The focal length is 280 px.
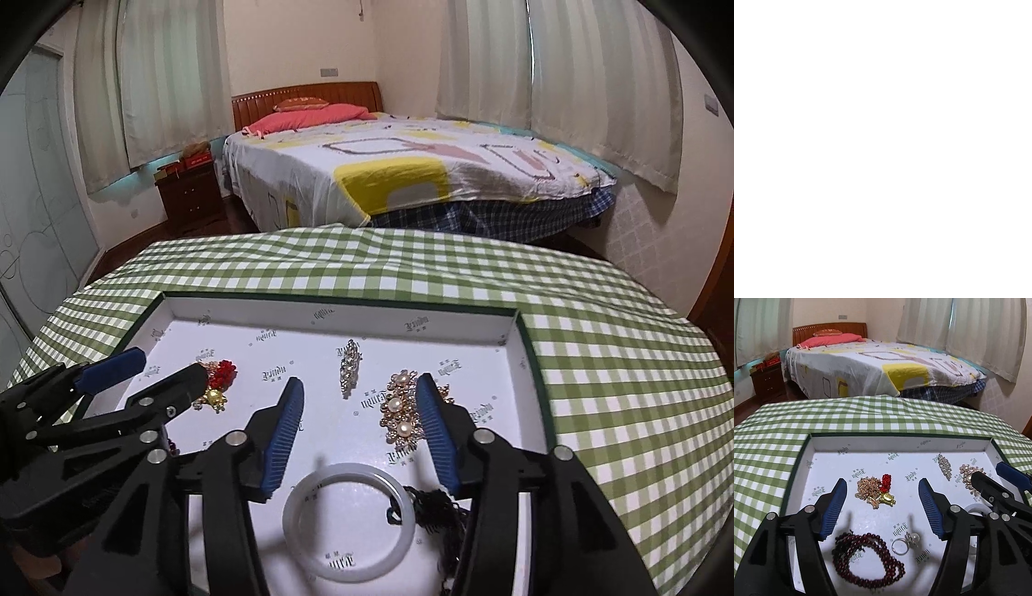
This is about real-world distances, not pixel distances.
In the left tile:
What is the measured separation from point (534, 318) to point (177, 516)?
0.895ft

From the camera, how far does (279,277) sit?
0.28m

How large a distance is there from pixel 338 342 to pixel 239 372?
0.272 ft

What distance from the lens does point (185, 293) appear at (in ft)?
0.77

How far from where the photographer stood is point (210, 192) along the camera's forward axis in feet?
5.61

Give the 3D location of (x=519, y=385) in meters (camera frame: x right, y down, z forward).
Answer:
(0.110, 0.048, 0.164)

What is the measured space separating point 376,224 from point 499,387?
0.34 metres

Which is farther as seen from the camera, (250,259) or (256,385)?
(250,259)

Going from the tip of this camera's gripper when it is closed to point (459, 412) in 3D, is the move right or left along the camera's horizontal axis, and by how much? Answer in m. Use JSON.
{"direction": "right", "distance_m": 0.034}

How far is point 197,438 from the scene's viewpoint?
0.520 ft

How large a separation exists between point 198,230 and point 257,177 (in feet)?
4.16

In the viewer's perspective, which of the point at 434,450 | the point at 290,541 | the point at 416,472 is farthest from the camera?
the point at 416,472

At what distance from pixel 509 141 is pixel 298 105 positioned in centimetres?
154.4

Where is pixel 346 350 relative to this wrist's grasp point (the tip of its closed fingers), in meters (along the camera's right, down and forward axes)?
(-0.010, -0.009, 0.083)

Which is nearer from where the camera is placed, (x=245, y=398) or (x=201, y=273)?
(x=245, y=398)

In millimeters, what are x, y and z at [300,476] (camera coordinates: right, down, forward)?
(-33, 94, 143)

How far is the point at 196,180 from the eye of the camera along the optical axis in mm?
1586

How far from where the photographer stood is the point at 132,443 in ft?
0.20

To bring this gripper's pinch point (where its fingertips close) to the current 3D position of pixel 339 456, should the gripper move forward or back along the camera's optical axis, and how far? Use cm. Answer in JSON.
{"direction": "forward", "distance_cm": 2.2}

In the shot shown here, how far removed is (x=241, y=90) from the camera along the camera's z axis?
5.186ft

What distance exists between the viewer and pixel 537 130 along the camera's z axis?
1.07 m

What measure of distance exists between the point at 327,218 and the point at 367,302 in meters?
0.27

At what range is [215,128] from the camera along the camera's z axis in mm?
1621

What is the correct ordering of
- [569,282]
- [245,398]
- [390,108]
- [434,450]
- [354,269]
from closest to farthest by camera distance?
[434,450], [245,398], [354,269], [569,282], [390,108]

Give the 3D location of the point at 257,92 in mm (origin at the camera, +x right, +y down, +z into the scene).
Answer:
(-814, -1802, 1644)

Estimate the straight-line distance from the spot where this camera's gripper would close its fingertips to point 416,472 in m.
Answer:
0.06

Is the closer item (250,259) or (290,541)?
(290,541)
